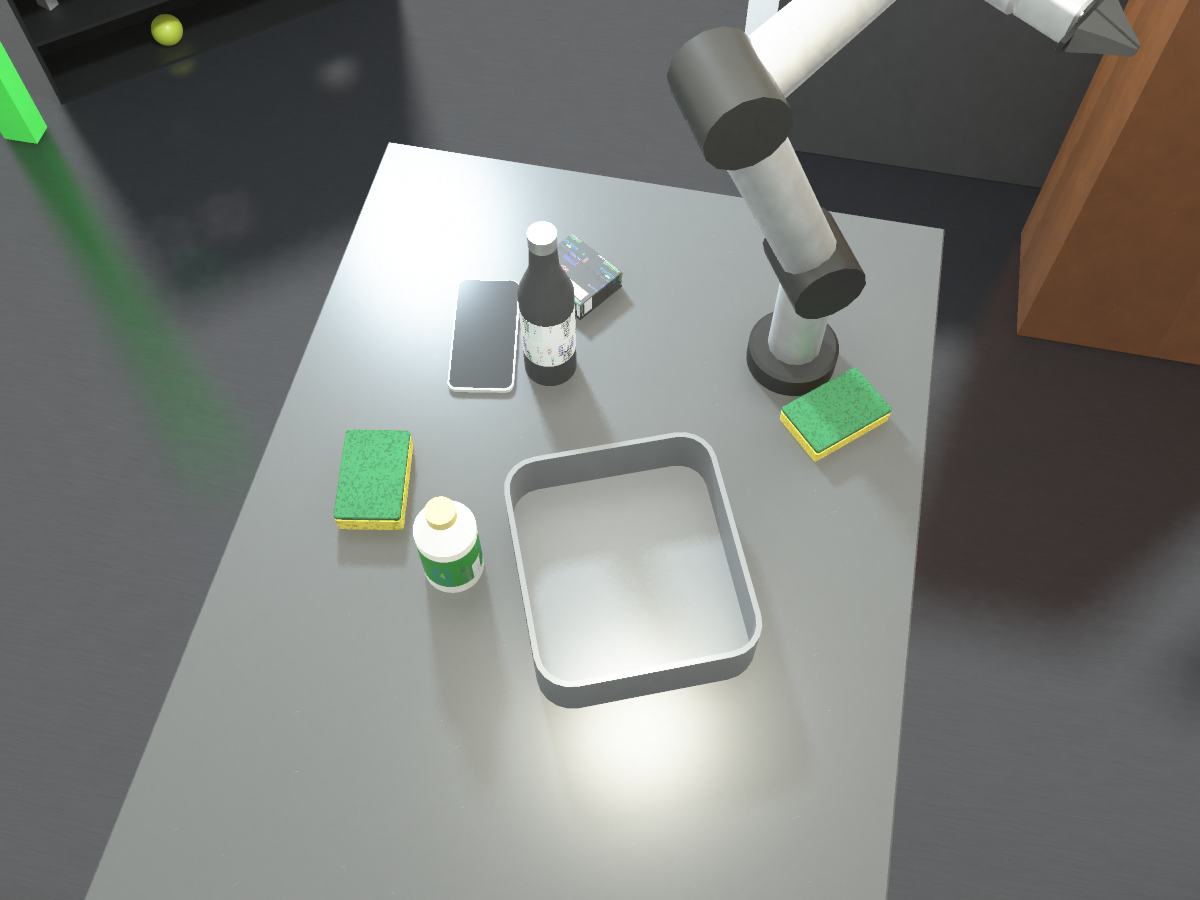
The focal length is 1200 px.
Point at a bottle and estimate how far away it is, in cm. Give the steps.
Pixel: (547, 310)
Edge pixels: (519, 305), (574, 301)
Size in pixels = √((574 - 519)² + (305 - 301)²) = 55 px
Actual size ≈ 5.7 cm
Depth = focal length × actual size / size in pixels = 1200 × 5.7 / 55 = 124.4 cm
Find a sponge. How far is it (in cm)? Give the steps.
Pixel: (835, 414)
Edge pixels: (794, 437), (875, 390)
Size in pixels = √((875 - 794)² + (437 - 390)²) = 94 px
Actual size ≈ 10.9 cm
Depth = focal length × actual size / size in pixels = 1200 × 10.9 / 94 = 139.1 cm
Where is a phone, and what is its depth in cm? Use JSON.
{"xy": [484, 337], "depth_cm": 139.2}
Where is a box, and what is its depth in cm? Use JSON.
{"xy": [587, 274], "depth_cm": 141.2}
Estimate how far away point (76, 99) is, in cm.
272.3
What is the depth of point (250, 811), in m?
1.13
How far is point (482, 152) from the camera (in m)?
2.64
